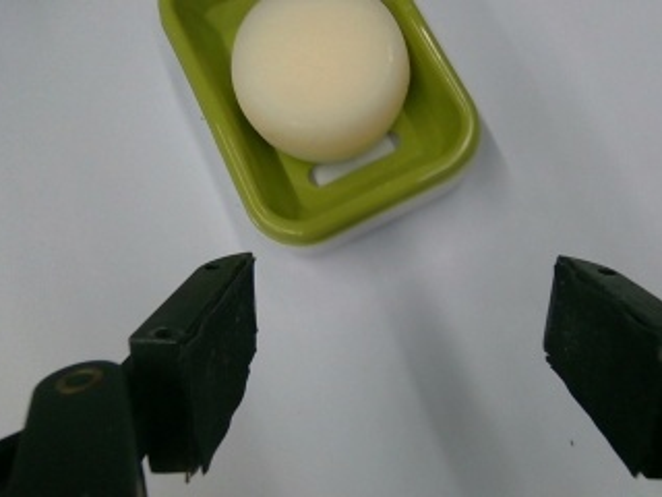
1. Find the depth of the spot at <493, 139>.
1) 14 cm
2) 20 cm
3) 10 cm
2
2. Find the depth of the spot at <590, 218>.
1) 19 cm
2) 59 cm
3) 33 cm
1
3. Find the depth of the spot at <238, 440>.
1) 30 cm
2) 7 cm
3) 19 cm
4) 12 cm
3
4. Find the depth of the spot at <340, 367>.
1) 9 cm
2) 13 cm
3) 19 cm
3
5. Find the depth of the spot at <520, 348>.
1) 7 cm
2) 28 cm
3) 12 cm
4) 18 cm
4
6. Find the depth of the spot at <123, 27>.
1) 40 cm
2) 23 cm
2
7. How much is the distance from the spot at <493, 139> to the spot at <123, 27>?
1) 19 cm
2) 36 cm
1
